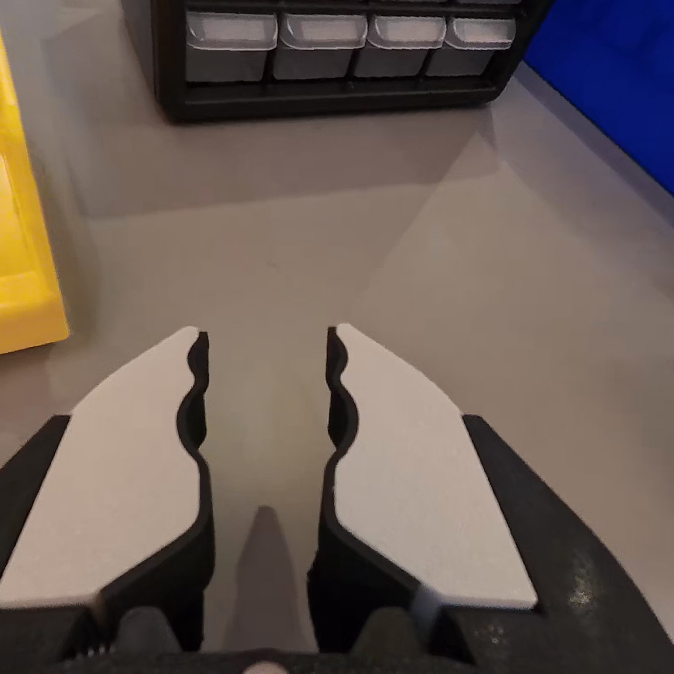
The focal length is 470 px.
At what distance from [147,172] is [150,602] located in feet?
0.852

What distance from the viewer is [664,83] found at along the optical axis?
1.245ft

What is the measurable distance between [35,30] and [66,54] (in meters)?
0.035

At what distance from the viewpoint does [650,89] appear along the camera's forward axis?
15.29 inches

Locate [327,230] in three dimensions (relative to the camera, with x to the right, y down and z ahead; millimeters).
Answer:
(-9, -61, 281)

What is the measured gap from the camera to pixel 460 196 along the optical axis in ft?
1.095

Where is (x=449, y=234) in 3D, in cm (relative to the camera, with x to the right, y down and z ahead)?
(6.5, -6.2, 30.8)

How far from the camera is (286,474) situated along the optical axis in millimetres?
191

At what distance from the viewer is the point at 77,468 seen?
0.243 feet

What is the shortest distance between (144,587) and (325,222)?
0.247 meters

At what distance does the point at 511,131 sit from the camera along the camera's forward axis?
1.315 feet

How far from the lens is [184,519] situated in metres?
0.068

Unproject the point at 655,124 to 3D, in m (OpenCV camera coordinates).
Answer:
(0.227, -0.153, 0.392)

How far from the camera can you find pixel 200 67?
11.25 inches

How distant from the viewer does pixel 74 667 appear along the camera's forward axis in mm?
45
